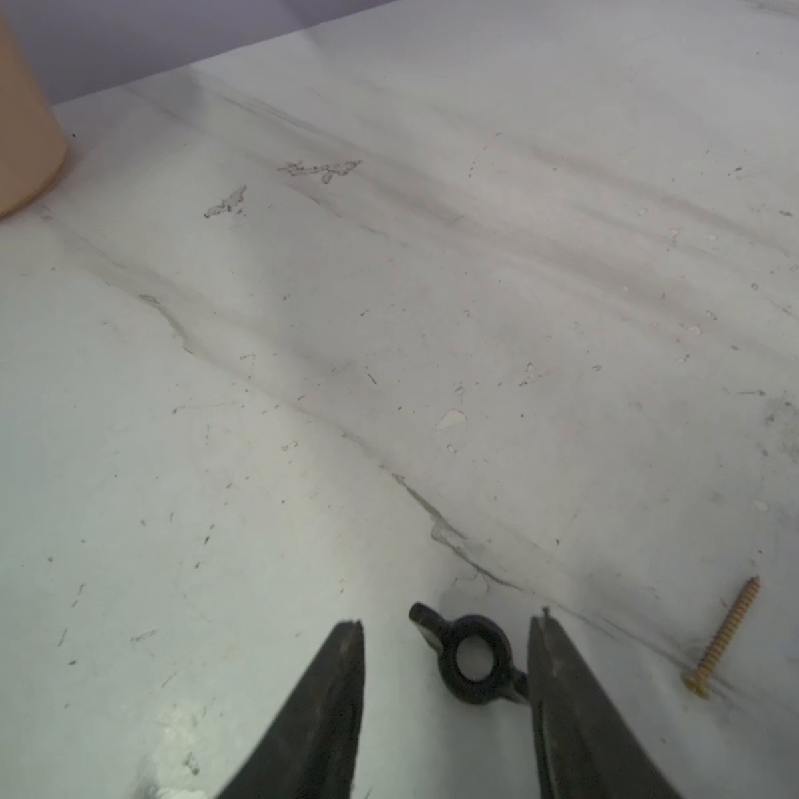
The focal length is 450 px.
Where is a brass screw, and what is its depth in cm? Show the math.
Pixel: (721, 640)
Edges: (693, 692), (748, 579)
Size in the image = √((748 - 693)² + (692 - 579)²) = 126 px
Real size ≈ 3.6 cm
Depth = focal length · real size / size in the image = 450 · 3.6 / 126 = 12.9 cm
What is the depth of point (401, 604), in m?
0.140
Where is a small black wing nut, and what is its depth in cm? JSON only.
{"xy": [473, 661], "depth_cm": 13.0}
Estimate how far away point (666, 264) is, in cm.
20.4
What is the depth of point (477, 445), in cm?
16.5
